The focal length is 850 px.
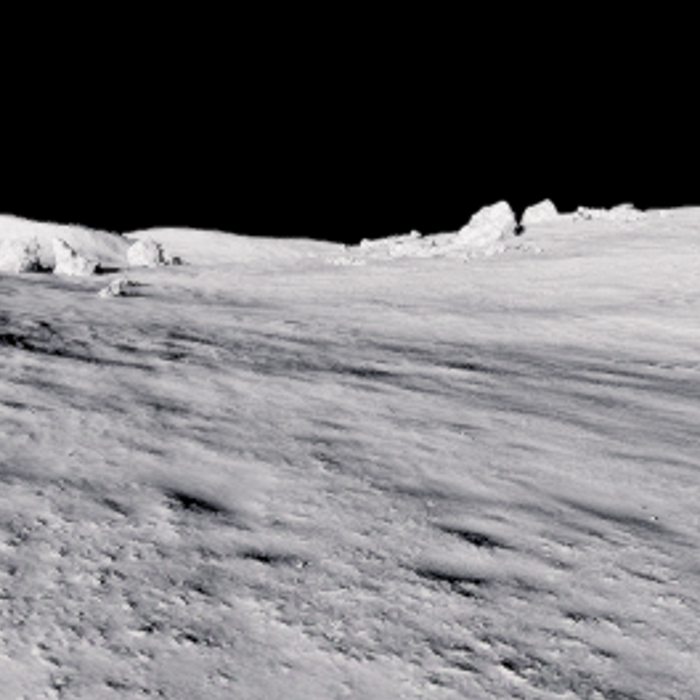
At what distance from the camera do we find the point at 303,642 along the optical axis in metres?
4.93

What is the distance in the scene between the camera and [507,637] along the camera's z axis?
5473 millimetres

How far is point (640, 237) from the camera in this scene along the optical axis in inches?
2081

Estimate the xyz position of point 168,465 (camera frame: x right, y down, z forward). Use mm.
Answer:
(-1831, 1139, 8253)

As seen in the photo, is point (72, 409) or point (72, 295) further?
point (72, 295)

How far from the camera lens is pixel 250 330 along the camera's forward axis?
2423cm

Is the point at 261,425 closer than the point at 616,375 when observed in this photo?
Yes

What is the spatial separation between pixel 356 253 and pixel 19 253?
23.2 metres

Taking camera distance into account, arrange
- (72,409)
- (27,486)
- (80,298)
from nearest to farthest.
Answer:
(27,486) < (72,409) < (80,298)

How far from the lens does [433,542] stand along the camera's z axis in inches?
279

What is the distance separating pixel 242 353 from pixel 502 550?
37.4 feet

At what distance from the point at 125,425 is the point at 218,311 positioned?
21547 millimetres

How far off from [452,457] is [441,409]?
3205 mm

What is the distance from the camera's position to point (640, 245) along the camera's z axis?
1980 inches

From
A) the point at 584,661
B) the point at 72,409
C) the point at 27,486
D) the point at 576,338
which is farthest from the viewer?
the point at 576,338

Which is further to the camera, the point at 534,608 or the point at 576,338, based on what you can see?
the point at 576,338

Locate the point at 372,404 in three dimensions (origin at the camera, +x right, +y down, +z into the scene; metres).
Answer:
(0.26, 0.82, 13.24)

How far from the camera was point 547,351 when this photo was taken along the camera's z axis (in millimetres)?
24807

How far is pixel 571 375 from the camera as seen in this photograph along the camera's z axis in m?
19.8

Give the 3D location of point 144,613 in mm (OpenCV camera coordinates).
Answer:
(-1238, 1561, 4950)

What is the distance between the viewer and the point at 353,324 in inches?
1156

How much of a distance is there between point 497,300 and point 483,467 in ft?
96.6

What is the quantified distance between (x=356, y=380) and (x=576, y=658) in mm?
10427
